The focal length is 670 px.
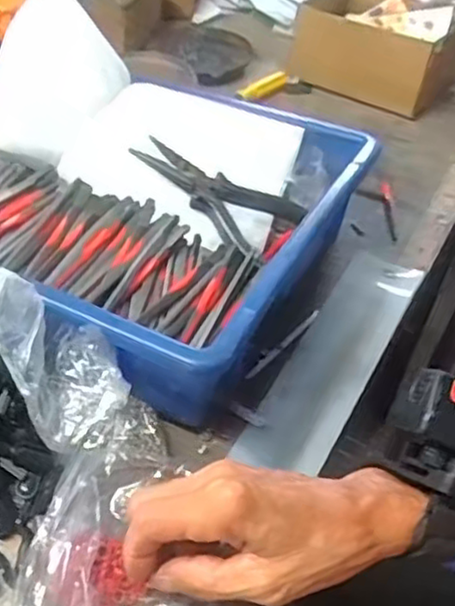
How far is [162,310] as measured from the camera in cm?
42.6

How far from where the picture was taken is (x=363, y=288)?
1.739 ft

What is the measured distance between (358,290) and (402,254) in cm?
6.6

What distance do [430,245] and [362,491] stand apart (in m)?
0.33

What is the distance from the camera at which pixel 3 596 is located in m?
0.32

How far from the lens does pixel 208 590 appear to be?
11.02 inches

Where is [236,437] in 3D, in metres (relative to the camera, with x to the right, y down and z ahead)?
(0.006, 0.085, 0.414)

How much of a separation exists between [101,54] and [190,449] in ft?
1.06

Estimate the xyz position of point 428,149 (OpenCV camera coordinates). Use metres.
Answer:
(0.182, -0.135, 0.692)

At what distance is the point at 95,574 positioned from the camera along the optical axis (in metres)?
0.32

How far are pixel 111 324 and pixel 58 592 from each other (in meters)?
0.15

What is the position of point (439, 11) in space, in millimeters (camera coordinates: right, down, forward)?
(202, -278, 761)

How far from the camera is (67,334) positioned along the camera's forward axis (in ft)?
1.29

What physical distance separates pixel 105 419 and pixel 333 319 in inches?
7.57

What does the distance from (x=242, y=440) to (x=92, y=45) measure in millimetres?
329

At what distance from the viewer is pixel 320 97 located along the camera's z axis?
0.75m

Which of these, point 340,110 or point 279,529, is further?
point 340,110

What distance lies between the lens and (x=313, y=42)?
72.1 centimetres

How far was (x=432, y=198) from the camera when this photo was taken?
63.3 centimetres
